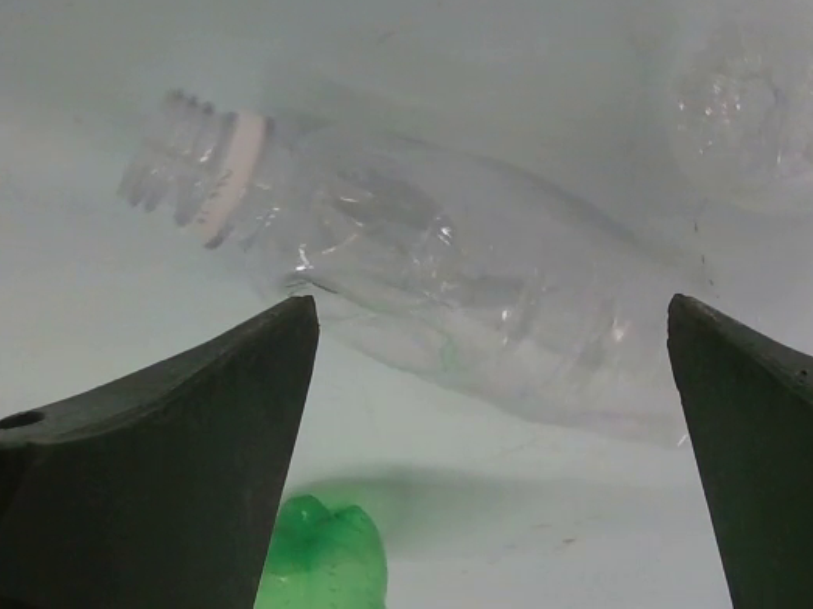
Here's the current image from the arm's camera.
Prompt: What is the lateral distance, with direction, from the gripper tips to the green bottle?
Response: left by 2.4 inches

